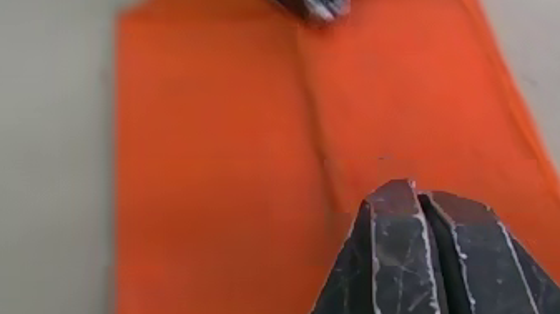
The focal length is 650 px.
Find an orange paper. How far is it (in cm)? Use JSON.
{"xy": [261, 123], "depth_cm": 11.9}
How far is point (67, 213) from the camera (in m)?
0.115
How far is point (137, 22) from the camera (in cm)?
13.9
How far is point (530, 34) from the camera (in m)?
0.131
